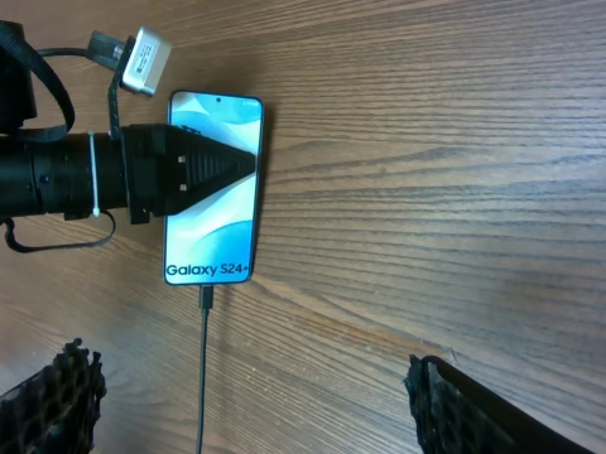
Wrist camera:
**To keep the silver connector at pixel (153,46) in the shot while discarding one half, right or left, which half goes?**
right

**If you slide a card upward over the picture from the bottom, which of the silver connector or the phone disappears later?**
the silver connector

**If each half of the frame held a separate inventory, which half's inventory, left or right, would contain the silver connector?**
left

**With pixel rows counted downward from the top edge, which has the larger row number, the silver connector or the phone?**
the phone

